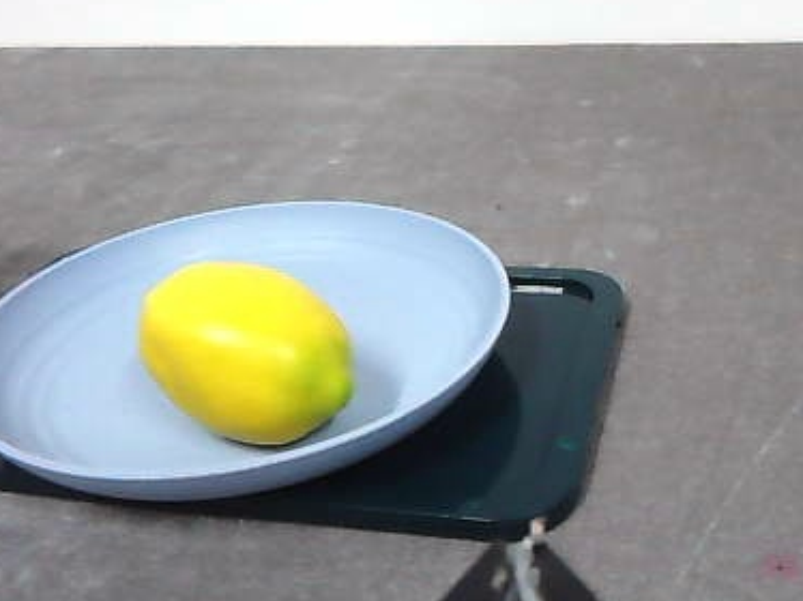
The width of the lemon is seven centimetres.
